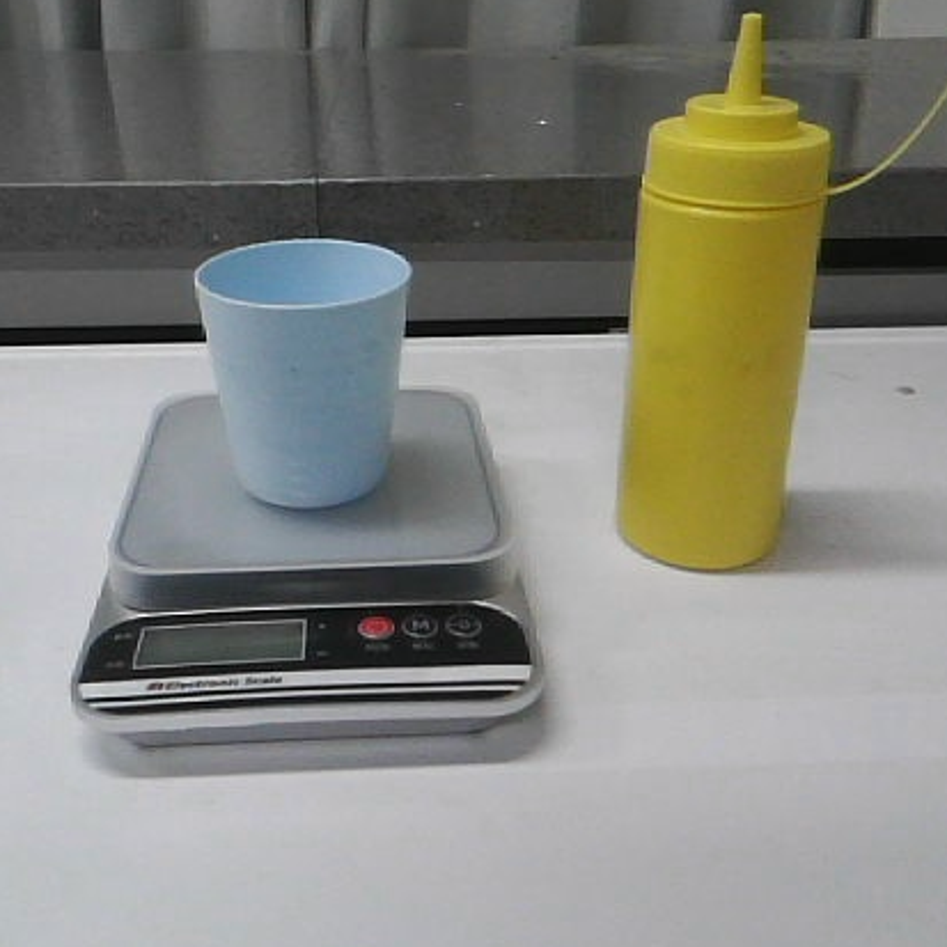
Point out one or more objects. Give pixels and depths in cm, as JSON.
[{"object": "grey digital kitchen scale", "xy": [230, 615], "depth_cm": 37.7}]
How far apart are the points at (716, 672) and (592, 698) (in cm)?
4.6
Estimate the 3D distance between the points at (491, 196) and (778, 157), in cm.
26.8
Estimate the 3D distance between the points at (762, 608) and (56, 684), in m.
0.25
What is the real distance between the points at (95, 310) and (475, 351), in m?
0.23
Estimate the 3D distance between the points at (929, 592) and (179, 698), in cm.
27.6
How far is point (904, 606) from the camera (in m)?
0.41
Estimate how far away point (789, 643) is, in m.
0.39
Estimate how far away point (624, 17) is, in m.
1.26
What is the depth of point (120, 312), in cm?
66.9
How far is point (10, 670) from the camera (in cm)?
38.7
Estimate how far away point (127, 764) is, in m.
0.34
